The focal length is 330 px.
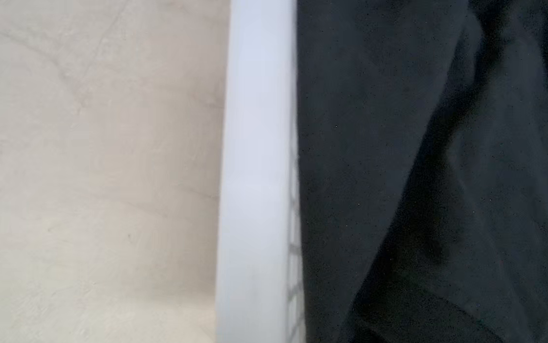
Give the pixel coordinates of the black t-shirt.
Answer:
[477, 208]

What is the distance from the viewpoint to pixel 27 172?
0.143 m

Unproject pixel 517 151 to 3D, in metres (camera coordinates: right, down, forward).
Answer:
(0.128, -0.009, 0.182)

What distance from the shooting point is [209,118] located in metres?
0.170

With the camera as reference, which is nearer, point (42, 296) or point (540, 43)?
point (42, 296)

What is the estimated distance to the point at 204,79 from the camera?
6.87 inches

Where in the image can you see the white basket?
(254, 132)

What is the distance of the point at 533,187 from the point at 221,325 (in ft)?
0.621

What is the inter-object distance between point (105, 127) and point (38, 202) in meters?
0.043

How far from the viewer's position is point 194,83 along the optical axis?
17.3 centimetres

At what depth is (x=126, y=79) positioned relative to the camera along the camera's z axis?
0.538 ft

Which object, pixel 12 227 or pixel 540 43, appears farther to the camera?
pixel 540 43

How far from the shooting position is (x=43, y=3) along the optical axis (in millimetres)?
162

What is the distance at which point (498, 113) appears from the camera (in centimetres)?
17.9

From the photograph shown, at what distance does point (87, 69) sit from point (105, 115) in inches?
0.94

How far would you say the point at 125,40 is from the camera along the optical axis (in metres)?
0.168

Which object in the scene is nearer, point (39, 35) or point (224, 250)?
point (224, 250)

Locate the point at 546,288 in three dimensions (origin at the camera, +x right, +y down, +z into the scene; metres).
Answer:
(0.142, 0.058, 0.177)
